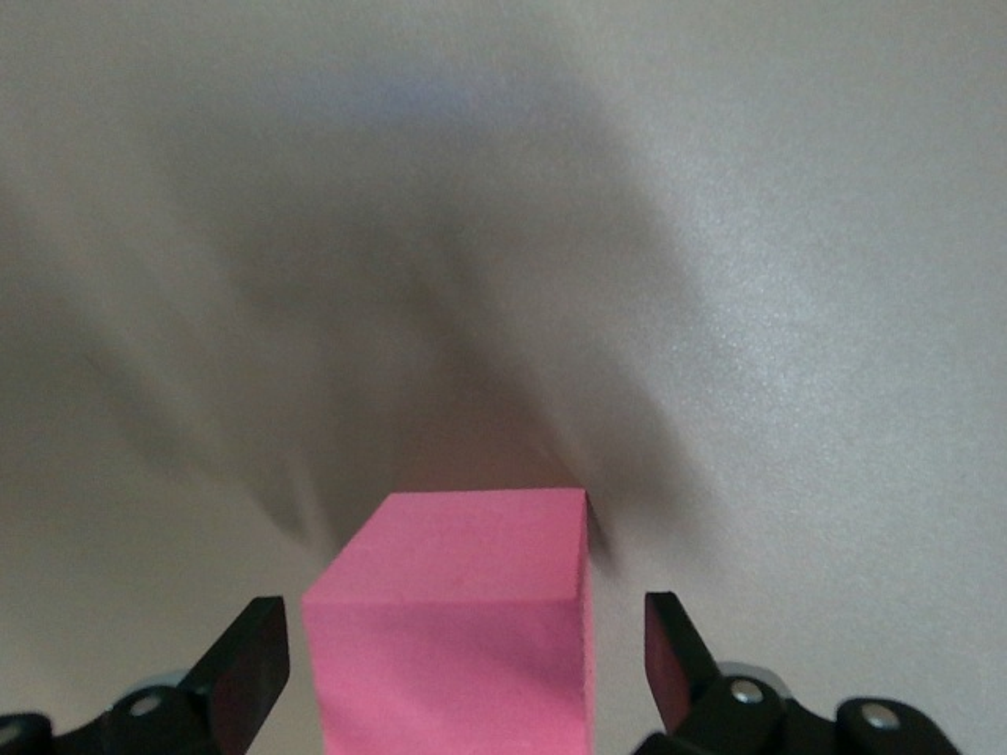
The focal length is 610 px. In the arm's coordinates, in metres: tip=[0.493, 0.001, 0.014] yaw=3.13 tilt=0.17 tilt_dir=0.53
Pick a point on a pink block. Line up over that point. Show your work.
Pink block: at (449, 617)
Spot straight below the gripper: (466, 601)
Error right in the picture: about 0.007 m (as if seen from straight overhead; perspective puts the point's pixel left of the landing spot)
Error up in the picture: about 0.024 m (as if seen from straight overhead; perspective puts the point's pixel below the landing spot)
Picture right, in the arm's axes = (cos(yaw), sin(yaw)) = (cos(3.13), sin(3.13)) = (-1.000, 0.012)
Picture up, in the arm's axes = (-sin(yaw), cos(yaw)) = (-0.012, -1.000)
Move = error right * picture right + error up * picture up = 0.007 * (-1.000, 0.012) + 0.024 * (-0.012, -1.000) = (-0.007, -0.024) m
Goal = tip + move = (0.493, 0.001) + (-0.007, -0.024) = (0.486, -0.023) m
Distance to move = sqrt((-0.007)^2 + (-0.024)^2) = 0.025 m
Lined up before moving (within 0.02 m)? 0.025 >= 0.02, so no
